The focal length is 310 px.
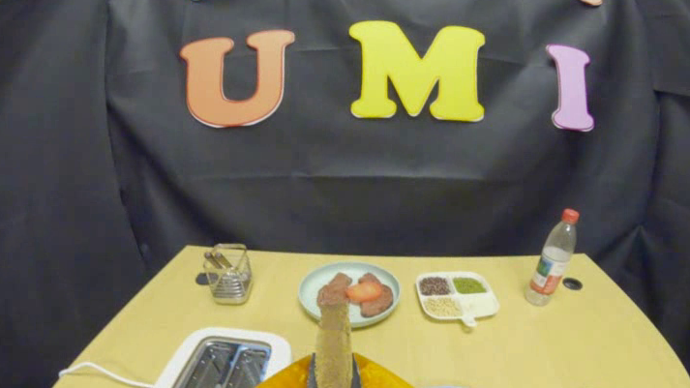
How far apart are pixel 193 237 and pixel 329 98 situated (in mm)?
626

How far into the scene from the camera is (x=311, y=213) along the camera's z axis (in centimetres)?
87.1

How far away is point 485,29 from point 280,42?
0.578 metres

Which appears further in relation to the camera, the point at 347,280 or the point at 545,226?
the point at 545,226

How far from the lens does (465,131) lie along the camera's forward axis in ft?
2.640

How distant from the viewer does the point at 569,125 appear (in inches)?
29.40

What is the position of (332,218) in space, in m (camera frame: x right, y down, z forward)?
(-0.035, 0.077, 0.875)

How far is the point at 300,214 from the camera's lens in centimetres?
87.2

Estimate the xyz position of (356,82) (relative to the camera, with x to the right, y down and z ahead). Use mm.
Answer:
(30, -341, 782)

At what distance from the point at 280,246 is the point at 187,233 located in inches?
12.02

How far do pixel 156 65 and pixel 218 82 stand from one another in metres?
0.233

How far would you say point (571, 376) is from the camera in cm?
32.0

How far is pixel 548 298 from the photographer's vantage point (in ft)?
1.713

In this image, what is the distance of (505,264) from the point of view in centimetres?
71.3

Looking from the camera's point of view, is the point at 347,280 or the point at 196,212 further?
the point at 196,212

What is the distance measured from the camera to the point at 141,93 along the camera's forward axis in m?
0.738

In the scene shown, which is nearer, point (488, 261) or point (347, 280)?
point (347, 280)

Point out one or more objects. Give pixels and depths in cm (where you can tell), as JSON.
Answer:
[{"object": "glass holder", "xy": [228, 272]}, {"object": "bottle", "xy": [554, 257], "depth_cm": 50.0}, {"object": "white toaster", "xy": [207, 383]}]
